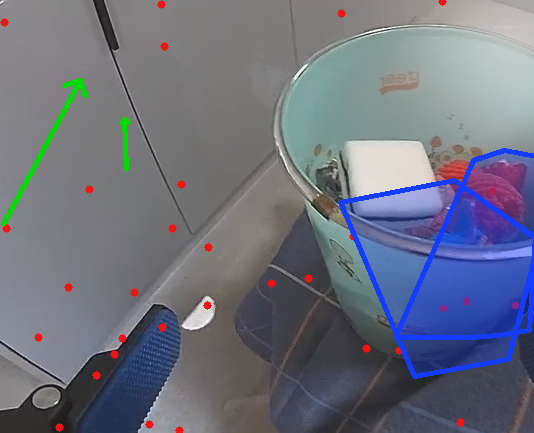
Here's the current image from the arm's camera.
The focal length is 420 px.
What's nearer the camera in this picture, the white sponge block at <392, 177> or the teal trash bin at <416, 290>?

teal trash bin

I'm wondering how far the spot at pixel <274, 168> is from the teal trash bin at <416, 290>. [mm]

815

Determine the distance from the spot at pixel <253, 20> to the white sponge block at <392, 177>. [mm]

573

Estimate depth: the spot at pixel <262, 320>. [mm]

509

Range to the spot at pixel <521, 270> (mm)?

182

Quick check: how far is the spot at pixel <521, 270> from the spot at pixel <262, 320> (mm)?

366

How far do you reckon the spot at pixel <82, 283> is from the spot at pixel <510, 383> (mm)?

640

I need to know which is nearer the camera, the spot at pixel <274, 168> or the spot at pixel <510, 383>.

spot at pixel <510, 383>

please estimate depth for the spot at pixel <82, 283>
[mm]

658

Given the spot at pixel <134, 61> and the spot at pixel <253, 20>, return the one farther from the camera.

spot at pixel <253, 20>

